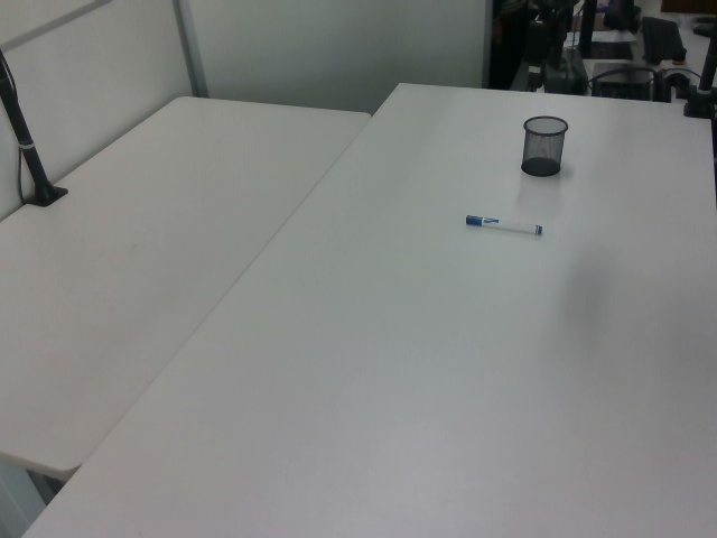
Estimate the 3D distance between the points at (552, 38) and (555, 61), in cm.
10.2
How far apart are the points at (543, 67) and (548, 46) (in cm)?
3.0
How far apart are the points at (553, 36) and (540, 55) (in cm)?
4.4
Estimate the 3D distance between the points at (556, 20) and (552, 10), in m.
0.025
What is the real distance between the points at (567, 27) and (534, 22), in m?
0.103
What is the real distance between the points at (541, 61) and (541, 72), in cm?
3.6
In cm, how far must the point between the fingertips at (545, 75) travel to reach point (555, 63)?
4.4
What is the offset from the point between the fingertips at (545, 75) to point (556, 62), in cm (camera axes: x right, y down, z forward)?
2.4, -2.8, 2.4
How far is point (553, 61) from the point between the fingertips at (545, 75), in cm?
4.4
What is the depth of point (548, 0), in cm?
96.0
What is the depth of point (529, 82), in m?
1.024
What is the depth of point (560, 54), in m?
1.077
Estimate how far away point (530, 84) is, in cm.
102.6
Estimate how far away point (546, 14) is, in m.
0.972
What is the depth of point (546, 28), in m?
0.954
